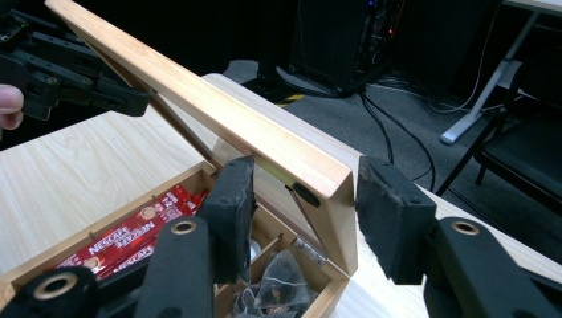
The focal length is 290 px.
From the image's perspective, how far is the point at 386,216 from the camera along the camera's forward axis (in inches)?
2.96

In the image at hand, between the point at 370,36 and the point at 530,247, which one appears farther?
the point at 370,36

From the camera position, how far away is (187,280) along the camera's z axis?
50mm

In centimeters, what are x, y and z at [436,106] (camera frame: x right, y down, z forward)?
(102.0, -34.0, 187.2)

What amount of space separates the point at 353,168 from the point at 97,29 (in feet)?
1.335

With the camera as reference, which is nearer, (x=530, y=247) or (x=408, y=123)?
(x=530, y=247)

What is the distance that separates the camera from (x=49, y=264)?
27.3 centimetres

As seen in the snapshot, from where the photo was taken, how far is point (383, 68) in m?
2.002

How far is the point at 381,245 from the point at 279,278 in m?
0.217

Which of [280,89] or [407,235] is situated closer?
[407,235]

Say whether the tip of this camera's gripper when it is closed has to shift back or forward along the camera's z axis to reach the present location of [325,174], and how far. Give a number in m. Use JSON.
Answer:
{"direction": "back", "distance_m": 0.024}

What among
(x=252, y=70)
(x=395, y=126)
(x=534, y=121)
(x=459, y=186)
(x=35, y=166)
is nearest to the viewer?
(x=35, y=166)

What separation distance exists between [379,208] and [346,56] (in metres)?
1.754

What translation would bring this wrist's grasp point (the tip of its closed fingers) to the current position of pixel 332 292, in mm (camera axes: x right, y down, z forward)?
(39, 117, 153)

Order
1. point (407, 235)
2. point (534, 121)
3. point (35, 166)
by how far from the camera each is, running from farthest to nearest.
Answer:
point (534, 121)
point (35, 166)
point (407, 235)

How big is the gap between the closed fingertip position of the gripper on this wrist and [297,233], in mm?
199

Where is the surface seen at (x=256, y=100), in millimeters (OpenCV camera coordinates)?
(-53, -129, 636)

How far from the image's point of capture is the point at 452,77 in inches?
61.65

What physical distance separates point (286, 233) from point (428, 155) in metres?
1.454

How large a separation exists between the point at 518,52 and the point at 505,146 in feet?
3.397

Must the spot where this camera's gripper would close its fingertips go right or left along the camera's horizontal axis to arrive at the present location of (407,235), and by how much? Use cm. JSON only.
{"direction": "right", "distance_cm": 2.2}

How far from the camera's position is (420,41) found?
1743 millimetres

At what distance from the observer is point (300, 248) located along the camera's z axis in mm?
296

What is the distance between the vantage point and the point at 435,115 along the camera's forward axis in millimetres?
1807

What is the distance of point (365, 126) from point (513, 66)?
82.8 cm

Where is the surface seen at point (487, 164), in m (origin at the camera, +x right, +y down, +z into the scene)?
(0.674, 0.020, 0.933)

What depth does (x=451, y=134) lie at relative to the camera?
1623mm
